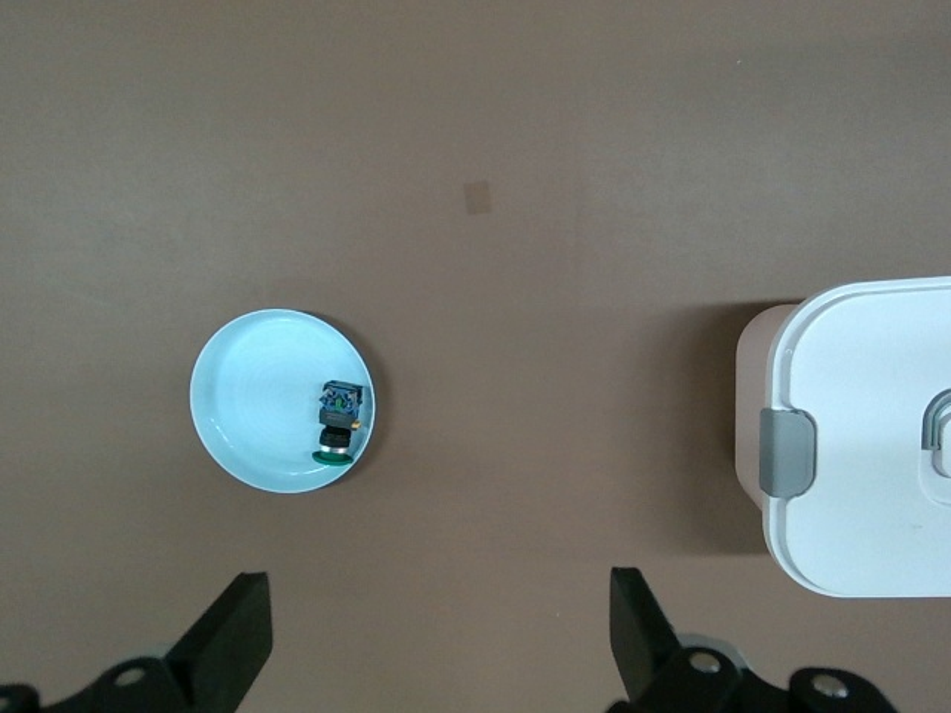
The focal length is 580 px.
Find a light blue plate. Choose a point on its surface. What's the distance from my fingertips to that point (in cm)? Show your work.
Where the fingertips would meet: pixel (444, 580), depth ≈ 16.4 cm
Light blue plate: pixel (262, 370), depth ≈ 57.3 cm
Ahead = object depth - fingertip depth = 57.3 - 16.4 = 40.9 cm
Right of the fingertips ≈ -20.7 cm
Down from the fingertips ≈ -5.5 cm
Distance = √(ahead² + right² + down²) = √(40.9² + (-20.7)² + (-5.5)²) = 46.2 cm
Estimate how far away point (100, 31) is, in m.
0.538
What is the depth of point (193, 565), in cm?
61.1
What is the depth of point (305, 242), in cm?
55.8
